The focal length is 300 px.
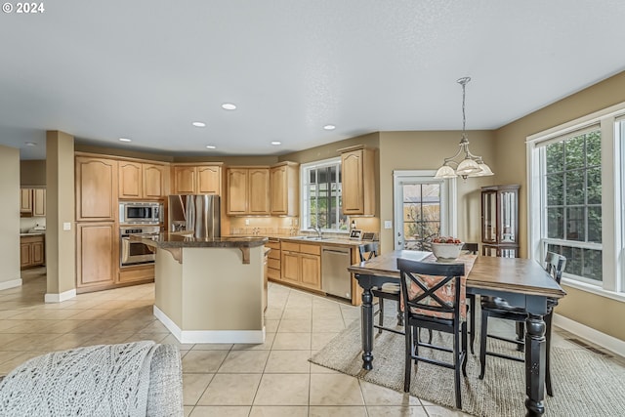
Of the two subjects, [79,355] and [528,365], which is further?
[528,365]

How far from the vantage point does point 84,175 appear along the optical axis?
4875mm

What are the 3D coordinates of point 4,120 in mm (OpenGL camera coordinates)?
(-4144, 1182, -3982)

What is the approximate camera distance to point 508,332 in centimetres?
322

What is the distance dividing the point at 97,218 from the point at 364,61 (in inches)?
196

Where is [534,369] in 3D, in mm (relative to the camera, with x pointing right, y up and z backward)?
(1368, -992, -1823)

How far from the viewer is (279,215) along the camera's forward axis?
6.01 meters

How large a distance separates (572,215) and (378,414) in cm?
320

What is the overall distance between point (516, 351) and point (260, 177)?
16.1ft

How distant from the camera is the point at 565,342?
2982 mm

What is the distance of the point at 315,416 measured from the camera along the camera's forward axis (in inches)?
75.6

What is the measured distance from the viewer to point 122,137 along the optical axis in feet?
16.0

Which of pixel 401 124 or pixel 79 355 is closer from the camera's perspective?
pixel 79 355

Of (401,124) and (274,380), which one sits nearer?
(274,380)

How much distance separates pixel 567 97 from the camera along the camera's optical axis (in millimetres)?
3293

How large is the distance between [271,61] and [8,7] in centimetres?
165

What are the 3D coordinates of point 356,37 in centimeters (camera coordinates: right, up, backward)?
(32, 123, -212)

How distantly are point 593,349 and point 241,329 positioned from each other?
340 centimetres

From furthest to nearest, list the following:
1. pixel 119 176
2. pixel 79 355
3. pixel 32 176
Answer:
pixel 32 176 → pixel 119 176 → pixel 79 355

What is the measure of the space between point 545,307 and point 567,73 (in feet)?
7.42

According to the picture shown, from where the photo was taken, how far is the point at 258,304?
299 cm

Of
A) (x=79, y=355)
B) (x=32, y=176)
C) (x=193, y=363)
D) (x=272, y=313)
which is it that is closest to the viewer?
(x=79, y=355)

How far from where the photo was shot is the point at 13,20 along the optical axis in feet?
6.30
